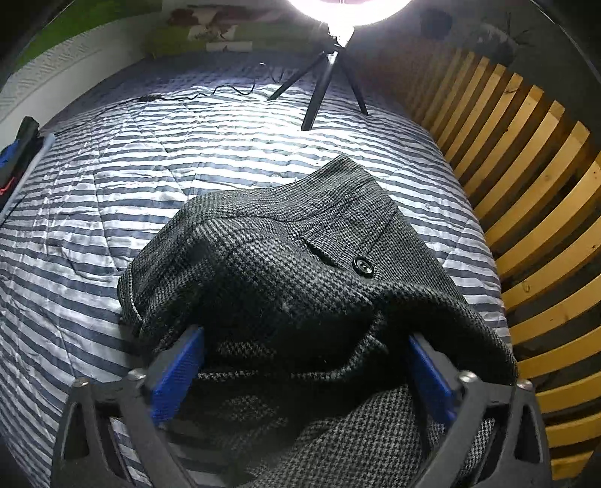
farther one between the striped bedspread at 112,195 and the point at 279,124: point at 279,124
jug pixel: no jug in this image
deeper object, the point at 314,384 vs the point at 204,80: point at 204,80
